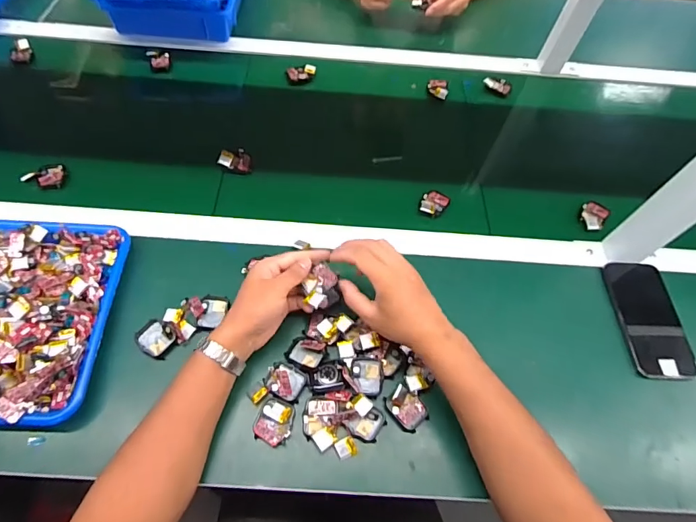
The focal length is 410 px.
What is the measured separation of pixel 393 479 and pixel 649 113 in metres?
0.814

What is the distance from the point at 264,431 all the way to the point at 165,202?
1.619 feet

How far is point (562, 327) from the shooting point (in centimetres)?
57.0

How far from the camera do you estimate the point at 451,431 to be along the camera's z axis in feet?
1.515

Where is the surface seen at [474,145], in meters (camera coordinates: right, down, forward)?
(0.354, -0.324, 1.184)

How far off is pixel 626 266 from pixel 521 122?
0.473m

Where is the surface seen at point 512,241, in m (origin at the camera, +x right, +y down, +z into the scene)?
(0.231, -0.027, 0.596)

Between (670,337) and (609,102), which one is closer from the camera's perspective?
(670,337)

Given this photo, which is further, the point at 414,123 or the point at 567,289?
the point at 414,123

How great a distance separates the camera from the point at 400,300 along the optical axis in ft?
1.379

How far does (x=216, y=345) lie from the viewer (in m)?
0.422

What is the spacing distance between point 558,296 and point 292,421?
39.1 centimetres

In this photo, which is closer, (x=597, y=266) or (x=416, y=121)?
(x=597, y=266)

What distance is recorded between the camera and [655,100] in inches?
31.30

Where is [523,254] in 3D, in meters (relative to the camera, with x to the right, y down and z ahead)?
(0.243, -0.009, 0.589)

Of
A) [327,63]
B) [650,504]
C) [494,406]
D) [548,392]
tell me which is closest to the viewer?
[494,406]

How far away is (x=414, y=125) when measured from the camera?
4.031ft

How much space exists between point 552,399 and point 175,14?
85.7cm

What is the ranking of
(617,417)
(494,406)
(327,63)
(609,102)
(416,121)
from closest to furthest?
(494,406) < (617,417) < (327,63) < (609,102) < (416,121)

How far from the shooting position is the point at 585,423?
1.748 feet

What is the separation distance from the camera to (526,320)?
58.7 cm

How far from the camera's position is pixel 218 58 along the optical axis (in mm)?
767

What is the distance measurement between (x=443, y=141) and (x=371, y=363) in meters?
0.902
